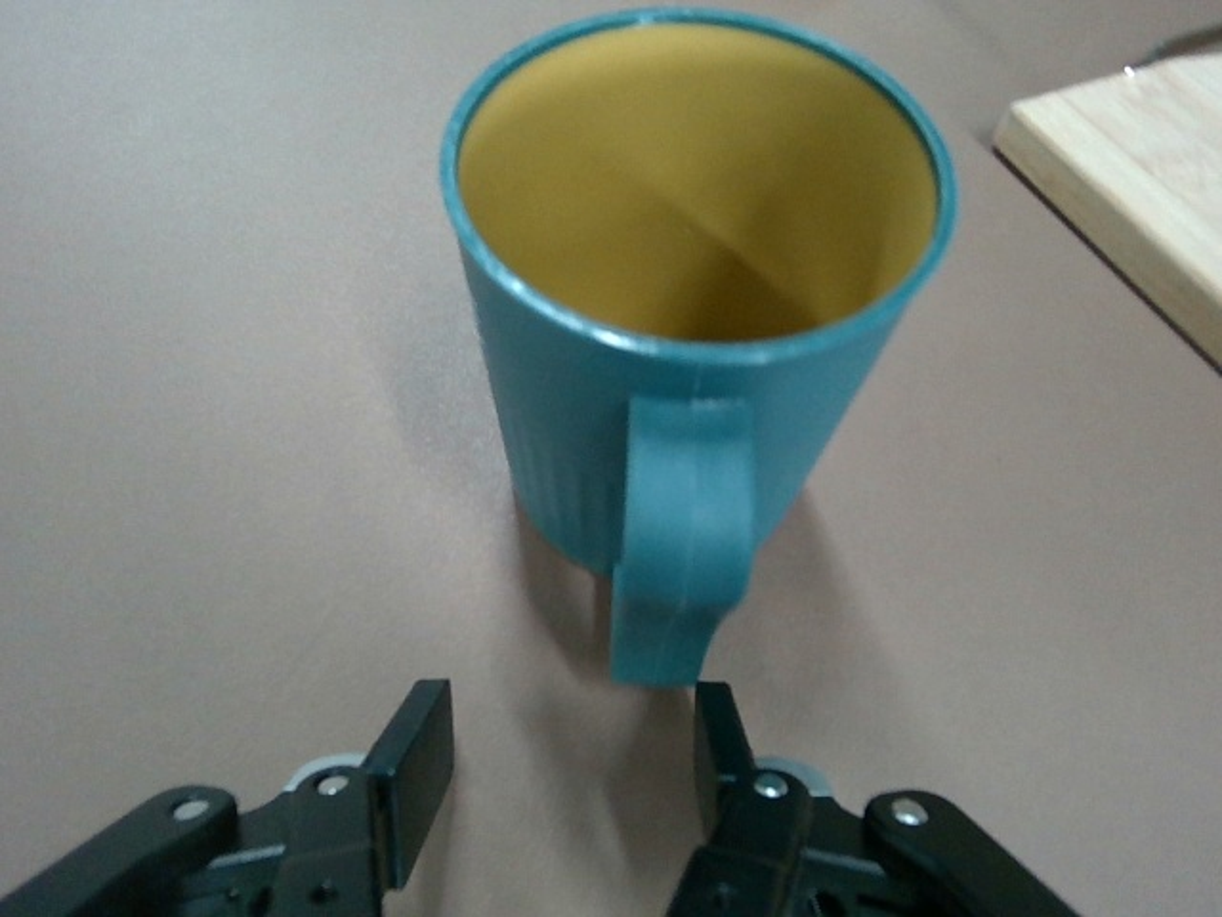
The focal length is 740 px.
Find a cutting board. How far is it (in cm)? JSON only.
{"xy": [1121, 148], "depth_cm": 25.2}
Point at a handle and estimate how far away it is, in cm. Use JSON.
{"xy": [690, 501], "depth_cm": 9.9}
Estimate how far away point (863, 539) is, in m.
0.19
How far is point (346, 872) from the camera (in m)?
0.09
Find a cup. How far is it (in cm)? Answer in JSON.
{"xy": [701, 201], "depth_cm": 16.3}
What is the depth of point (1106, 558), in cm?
19.2
